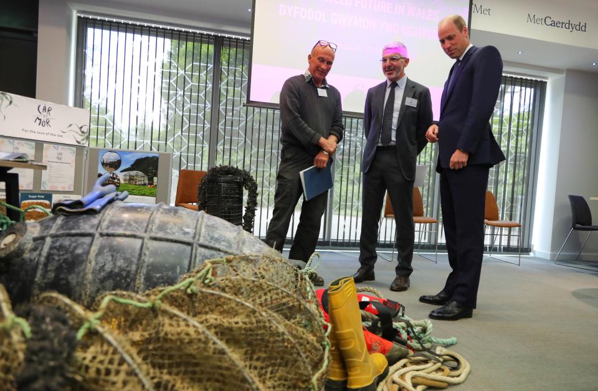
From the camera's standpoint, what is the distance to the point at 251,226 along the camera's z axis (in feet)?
7.18

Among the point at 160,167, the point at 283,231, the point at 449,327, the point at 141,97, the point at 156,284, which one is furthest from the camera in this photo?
the point at 141,97

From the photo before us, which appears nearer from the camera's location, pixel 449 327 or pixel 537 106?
pixel 449 327

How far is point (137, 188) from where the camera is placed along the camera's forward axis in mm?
3158

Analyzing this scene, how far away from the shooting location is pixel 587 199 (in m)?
5.93

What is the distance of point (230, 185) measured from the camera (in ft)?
6.73

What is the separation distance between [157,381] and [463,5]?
184 inches

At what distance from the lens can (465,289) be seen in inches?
85.8

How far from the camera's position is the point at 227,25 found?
15.6 ft

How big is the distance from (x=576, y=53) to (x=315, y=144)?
14.5 feet

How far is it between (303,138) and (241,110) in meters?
2.64

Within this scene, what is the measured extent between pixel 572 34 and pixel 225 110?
13.9 ft

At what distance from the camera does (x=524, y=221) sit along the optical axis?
6000mm

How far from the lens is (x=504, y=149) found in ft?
19.3

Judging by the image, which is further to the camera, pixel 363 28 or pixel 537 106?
pixel 537 106

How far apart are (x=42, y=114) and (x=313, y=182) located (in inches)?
71.5

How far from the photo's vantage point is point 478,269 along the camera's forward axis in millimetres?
2156

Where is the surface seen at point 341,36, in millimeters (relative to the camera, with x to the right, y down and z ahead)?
(406, -1537, 3932)

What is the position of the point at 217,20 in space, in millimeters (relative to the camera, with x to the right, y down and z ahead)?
(-951, -2029, 4727)

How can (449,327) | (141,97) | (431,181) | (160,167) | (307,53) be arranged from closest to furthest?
(449,327) → (160,167) → (307,53) → (141,97) → (431,181)

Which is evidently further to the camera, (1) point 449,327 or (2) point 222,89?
(2) point 222,89

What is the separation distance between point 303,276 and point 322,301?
0.66 m

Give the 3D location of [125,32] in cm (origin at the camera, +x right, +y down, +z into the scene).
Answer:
(-201, -188, 471)
